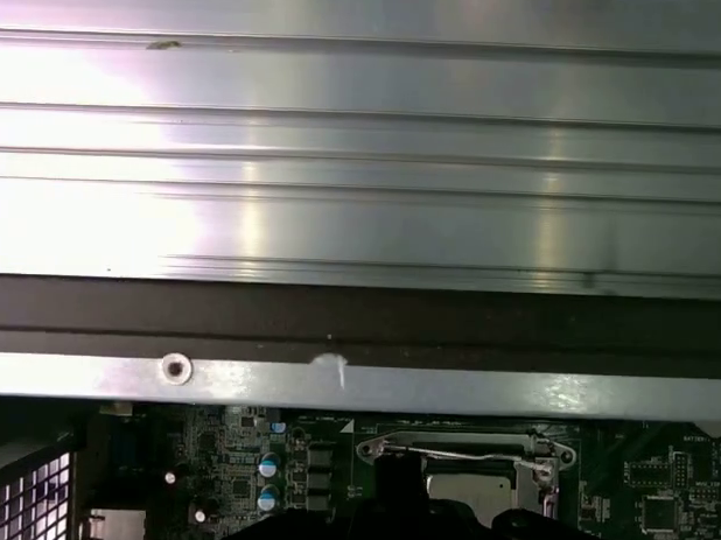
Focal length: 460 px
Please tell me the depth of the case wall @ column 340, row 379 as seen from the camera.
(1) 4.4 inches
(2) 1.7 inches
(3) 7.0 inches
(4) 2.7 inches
4
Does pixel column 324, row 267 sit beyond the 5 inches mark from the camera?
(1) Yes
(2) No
1
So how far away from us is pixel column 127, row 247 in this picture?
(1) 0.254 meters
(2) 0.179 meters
1
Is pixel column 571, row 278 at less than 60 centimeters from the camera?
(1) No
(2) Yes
2
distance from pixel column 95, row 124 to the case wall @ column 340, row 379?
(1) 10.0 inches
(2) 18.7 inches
1
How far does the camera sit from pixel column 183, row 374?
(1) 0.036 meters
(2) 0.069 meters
2
